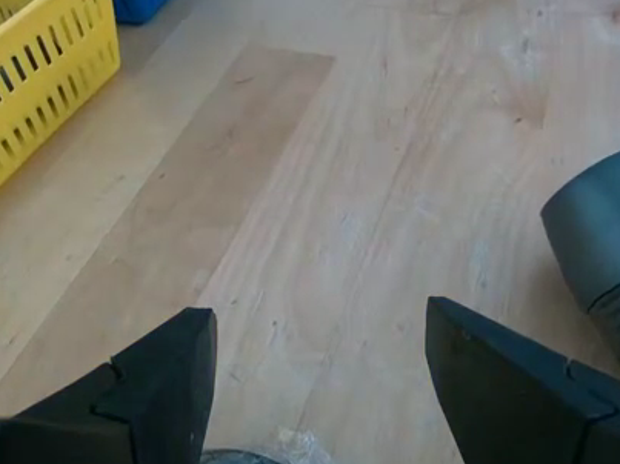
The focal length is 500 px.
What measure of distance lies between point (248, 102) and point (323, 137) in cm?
4.1

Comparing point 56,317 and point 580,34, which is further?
point 580,34

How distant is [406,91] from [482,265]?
89 mm

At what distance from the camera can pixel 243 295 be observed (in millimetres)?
156

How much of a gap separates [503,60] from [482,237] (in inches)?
3.81

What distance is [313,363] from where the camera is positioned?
0.141 meters

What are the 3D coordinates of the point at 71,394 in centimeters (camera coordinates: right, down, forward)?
(-3.2, 2.1, 6.3)

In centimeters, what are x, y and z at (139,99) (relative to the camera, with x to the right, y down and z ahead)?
(-7.9, -6.1, 22.3)

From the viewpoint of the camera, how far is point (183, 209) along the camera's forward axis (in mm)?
181

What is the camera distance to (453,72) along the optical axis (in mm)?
217

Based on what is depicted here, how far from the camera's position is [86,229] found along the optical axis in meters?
0.178

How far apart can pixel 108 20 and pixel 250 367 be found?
170 mm

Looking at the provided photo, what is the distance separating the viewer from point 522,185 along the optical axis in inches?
7.00

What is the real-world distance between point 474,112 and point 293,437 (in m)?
0.142

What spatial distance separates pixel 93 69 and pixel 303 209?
0.123 metres

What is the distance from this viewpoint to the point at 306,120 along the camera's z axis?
0.206 meters

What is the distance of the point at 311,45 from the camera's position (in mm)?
237

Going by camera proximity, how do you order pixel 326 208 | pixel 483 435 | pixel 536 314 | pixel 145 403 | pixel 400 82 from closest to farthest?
pixel 145 403
pixel 483 435
pixel 536 314
pixel 326 208
pixel 400 82

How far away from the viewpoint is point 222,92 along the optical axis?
22.2 cm

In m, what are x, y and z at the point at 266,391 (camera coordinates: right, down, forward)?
(-0.012, 0.044, 0.136)

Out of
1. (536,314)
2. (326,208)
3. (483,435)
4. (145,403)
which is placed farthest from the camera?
(326,208)

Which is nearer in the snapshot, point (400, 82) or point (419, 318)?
point (419, 318)

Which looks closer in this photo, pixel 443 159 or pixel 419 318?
pixel 419 318
